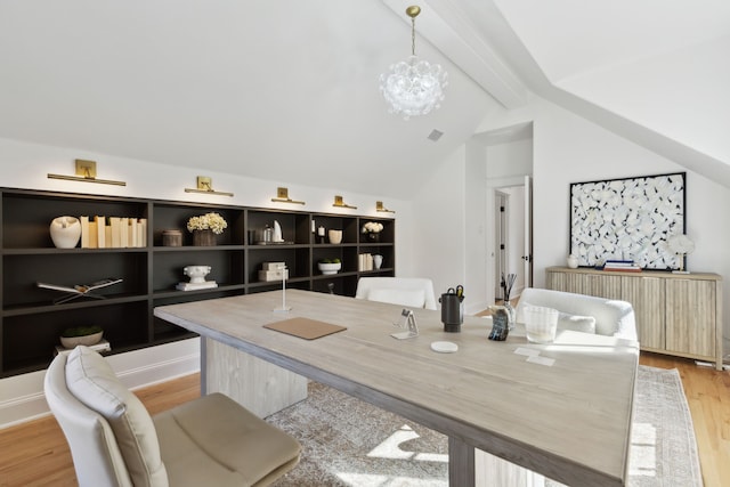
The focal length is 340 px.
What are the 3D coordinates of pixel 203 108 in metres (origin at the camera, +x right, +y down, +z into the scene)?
(-1.26, -1.05, 2.66)

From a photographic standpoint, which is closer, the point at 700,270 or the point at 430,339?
the point at 430,339

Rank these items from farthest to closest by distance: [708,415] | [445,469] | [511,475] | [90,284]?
1. [90,284]
2. [708,415]
3. [445,469]
4. [511,475]

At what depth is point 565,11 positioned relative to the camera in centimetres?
254

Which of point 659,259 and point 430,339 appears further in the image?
point 659,259

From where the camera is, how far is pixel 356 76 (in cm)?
310

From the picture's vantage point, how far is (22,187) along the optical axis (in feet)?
7.36

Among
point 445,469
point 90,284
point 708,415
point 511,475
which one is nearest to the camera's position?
point 511,475

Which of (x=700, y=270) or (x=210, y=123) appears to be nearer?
(x=210, y=123)

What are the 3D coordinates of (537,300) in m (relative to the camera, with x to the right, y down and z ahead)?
(1.05, 0.35, 2.07)

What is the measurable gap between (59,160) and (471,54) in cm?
346

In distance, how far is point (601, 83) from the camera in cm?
328

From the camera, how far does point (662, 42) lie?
2.87 metres

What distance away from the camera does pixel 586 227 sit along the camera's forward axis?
3988 millimetres

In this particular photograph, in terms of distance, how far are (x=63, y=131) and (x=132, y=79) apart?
63cm

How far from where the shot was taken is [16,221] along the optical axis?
7.77 feet

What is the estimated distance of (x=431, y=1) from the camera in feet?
8.26

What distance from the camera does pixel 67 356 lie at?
1.04 m

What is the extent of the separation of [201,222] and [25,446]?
1.81 m

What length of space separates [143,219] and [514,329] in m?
2.85

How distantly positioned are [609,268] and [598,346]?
294cm

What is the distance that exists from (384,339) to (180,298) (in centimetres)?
256

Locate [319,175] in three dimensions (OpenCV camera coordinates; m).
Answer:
(-0.53, -0.81, 4.01)
